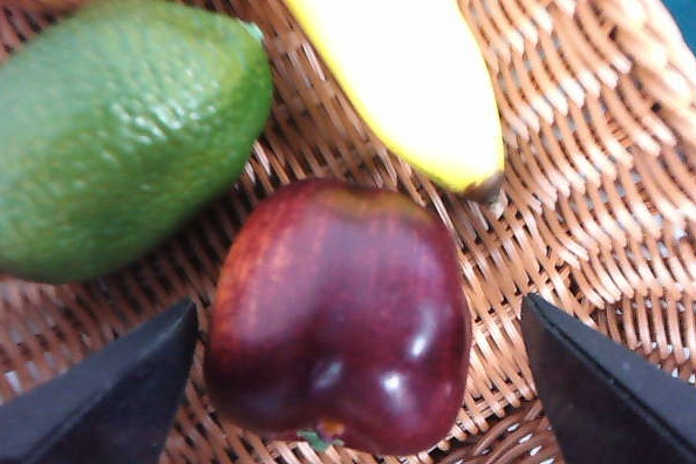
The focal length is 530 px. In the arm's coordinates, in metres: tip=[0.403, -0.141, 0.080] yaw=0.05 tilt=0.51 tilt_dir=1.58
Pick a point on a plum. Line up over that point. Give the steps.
Plum: at (341, 318)
Where the gripper would land: (365, 311)
Error right in the picture ≈ -0.005 m
Error up in the picture ≈ 0.000 m
Picture right, in the arm's axes = (cos(yaw), sin(yaw)) = (cos(0.05), sin(0.05)) = (0.999, 0.050)
Picture up, in the arm's axes = (-sin(yaw), cos(yaw)) = (-0.050, 0.999)
Move = error right × picture right + error up × picture up = -0.005 × (0.999, 0.050) + 0.000 × (-0.050, 0.999) = (-0.005, 0.000) m
Target = tip + move = (0.403, -0.141) + (-0.005, 0.000) = (0.398, -0.141) m
Length of the move = √((-0.005)² + 0.000²) = 0.005 m
Already lined up (within 0.02 m)? 0.005 < 0.02, so yes
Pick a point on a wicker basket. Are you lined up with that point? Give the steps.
Wicker basket: at (611, 171)
Where the gripper would land: (365, 311)
Error right in the picture ≈ 0.065 m
Error up in the picture ≈ 0.035 m
Picture right, in the arm's axes = (cos(yaw), sin(yaw)) = (cos(0.05), sin(0.05)) = (0.999, 0.050)
Picture up, in the arm's axes = (-sin(yaw), cos(yaw)) = (-0.050, 0.999)
Move = error right × picture right + error up × picture up = 0.065 × (0.999, 0.050) + 0.035 × (-0.050, 0.999) = (0.063, 0.038) m
Target = tip + move = (0.403, -0.141) + (0.063, 0.038) = (0.466, -0.103) m
Length of the move = √(0.063² + 0.038²) = 0.074 m
Lined up (within 0.02 m)? 0.074 ≥ 0.02, so no
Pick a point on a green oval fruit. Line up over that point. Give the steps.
Green oval fruit: at (107, 136)
Where the gripper would land: (365, 311)
Error right in the picture ≈ -0.055 m
Error up in the picture ≈ 0.039 m
Picture right, in the arm's axes = (cos(yaw), sin(yaw)) = (cos(0.05), sin(0.05)) = (0.999, 0.050)
Picture up, in the arm's axes = (-sin(yaw), cos(yaw)) = (-0.050, 0.999)
Move = error right × picture right + error up × picture up = -0.055 × (0.999, 0.050) + 0.039 × (-0.050, 0.999) = (-0.057, 0.036) m
Target = tip + move = (0.403, -0.141) + (-0.057, 0.036) = (0.346, -0.105) m
Length of the move = √((-0.057)² + 0.036²) = 0.067 m
Already lined up (within 0.02 m)? 0.067 ≥ 0.02, so no
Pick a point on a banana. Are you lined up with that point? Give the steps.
Banana: at (376, 42)
Where the gripper would land: (365, 311)
Error right in the picture ≈ 0.003 m
Error up in the picture ≈ 0.066 m
Picture right, in the arm's axes = (cos(yaw), sin(yaw)) = (cos(0.05), sin(0.05)) = (0.999, 0.050)
Picture up, in the arm's axes = (-sin(yaw), cos(yaw)) = (-0.050, 0.999)
Move = error right × picture right + error up × picture up = 0.003 × (0.999, 0.050) + 0.066 × (-0.050, 0.999) = (0.000, 0.066) m
Target = tip + move = (0.403, -0.141) + (0.000, 0.066) = (0.403, -0.075) m
Length of the move = √(0.000² + 0.066²) = 0.066 m
Lined up (within 0.02 m)? 0.066 ≥ 0.02, so no
